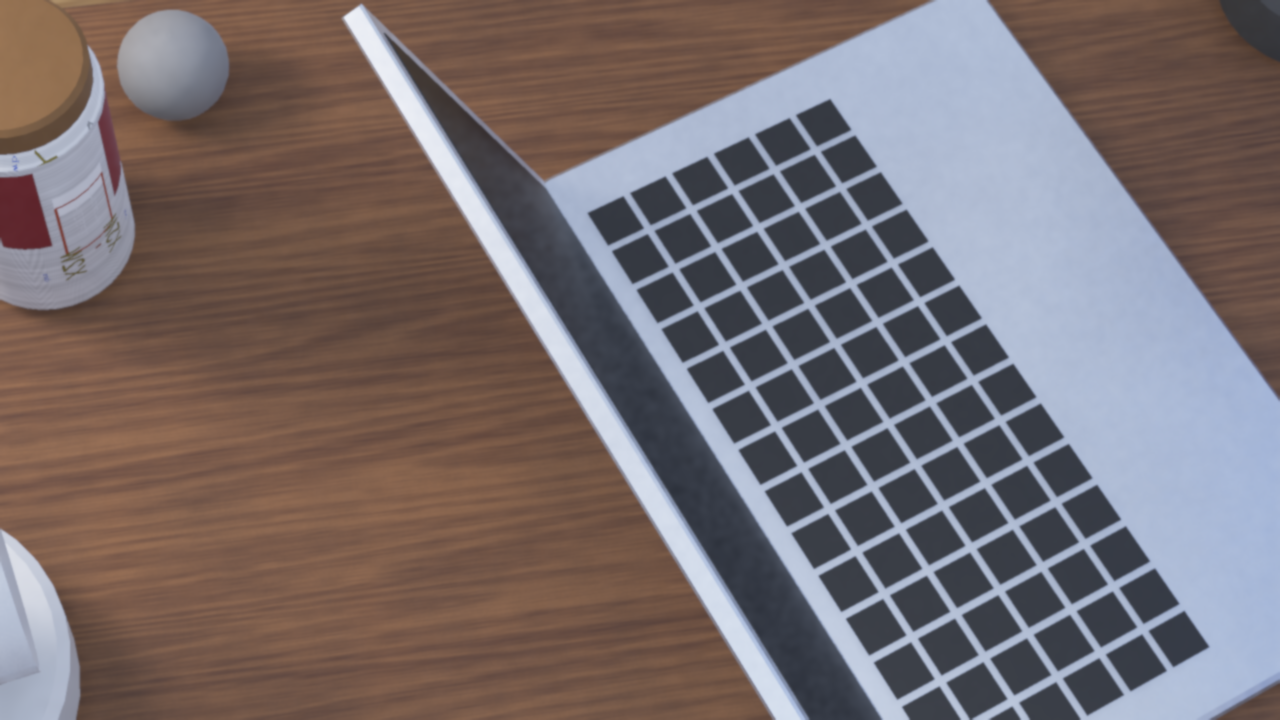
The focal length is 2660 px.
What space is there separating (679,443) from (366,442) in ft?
0.489

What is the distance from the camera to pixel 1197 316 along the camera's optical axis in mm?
1028

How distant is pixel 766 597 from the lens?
0.855m

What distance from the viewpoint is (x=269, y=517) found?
979mm

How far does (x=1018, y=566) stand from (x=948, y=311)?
0.106 metres

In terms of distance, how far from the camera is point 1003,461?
994 mm

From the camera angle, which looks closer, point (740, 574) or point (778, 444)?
point (740, 574)

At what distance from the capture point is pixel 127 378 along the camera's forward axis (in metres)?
1.000

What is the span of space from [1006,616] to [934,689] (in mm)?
40

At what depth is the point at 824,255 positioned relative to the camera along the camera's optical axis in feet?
3.372

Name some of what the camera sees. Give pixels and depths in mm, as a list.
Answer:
- ball [173,65]: 1016 mm

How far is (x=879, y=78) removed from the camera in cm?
106.6

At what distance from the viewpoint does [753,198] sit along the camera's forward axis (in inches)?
40.83

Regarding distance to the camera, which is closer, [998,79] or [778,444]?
[778,444]

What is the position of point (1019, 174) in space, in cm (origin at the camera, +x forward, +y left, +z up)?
(105.1, -15.0, 7.3)

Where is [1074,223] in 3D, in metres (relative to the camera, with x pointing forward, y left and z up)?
(1.042, -0.170, 0.053)

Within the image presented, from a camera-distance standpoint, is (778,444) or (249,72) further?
(249,72)

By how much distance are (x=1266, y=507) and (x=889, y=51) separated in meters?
0.237
